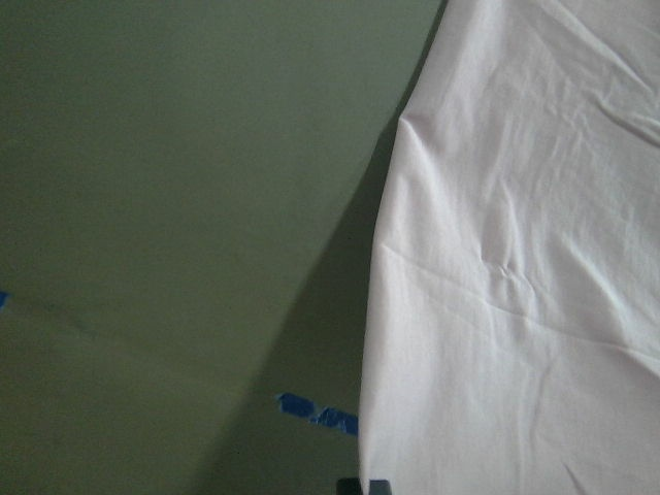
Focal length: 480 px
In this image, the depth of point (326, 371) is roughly 0.252m.
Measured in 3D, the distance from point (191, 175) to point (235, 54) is 0.067m.
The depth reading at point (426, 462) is 0.234m.
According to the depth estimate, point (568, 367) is 0.257m from the camera.
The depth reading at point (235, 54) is 0.248m.
